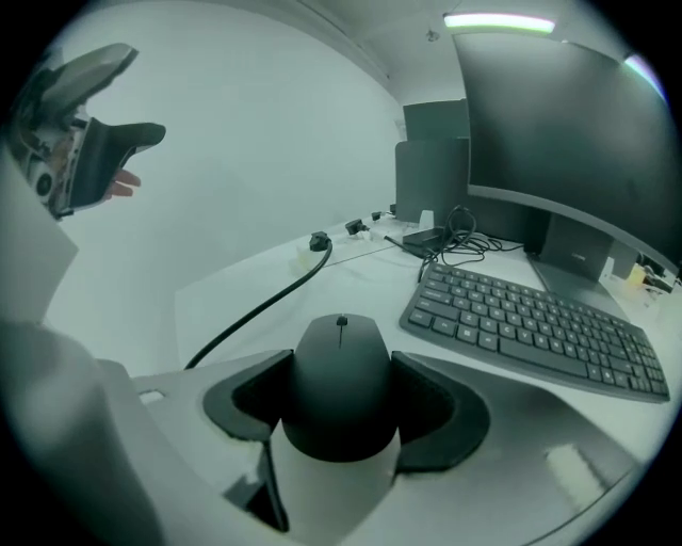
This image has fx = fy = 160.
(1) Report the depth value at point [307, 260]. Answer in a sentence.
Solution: From where the picture was taken, point [307, 260] is about 27.4 cm away.
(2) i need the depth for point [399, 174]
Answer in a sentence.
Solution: From the viewpoint of this photo, point [399, 174] is 41.8 cm away.
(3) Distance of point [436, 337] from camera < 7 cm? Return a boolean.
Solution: False
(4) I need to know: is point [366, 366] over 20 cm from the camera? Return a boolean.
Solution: False
